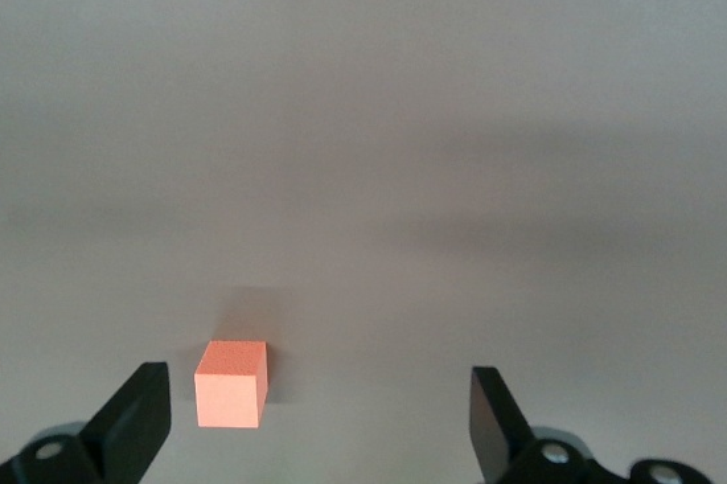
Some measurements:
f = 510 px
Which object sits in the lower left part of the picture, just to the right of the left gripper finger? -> An orange block
Report the depth value at the orange block at x=230, y=384. Roughly is fine. -> 50cm.
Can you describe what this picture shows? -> Two black gripper fingers reach in from the bottom corners over a plain grey surface, with a small orange block near the left finger.
Find the true width of the orange block at x=230, y=384. Roughly is fine. -> 8cm.
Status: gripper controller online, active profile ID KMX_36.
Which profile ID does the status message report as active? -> The active profile ID is KMX_36.
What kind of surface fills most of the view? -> It is a plain, smooth grey surface with faint shadows on it.
